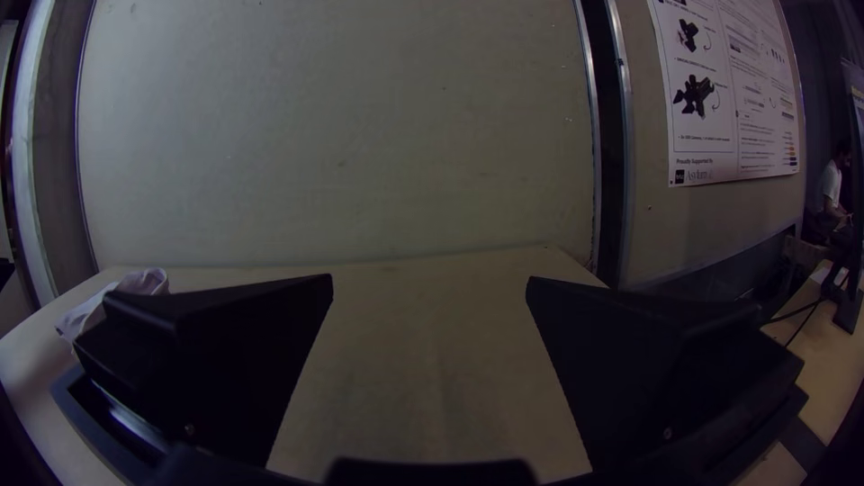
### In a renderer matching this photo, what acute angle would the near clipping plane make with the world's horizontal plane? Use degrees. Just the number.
71

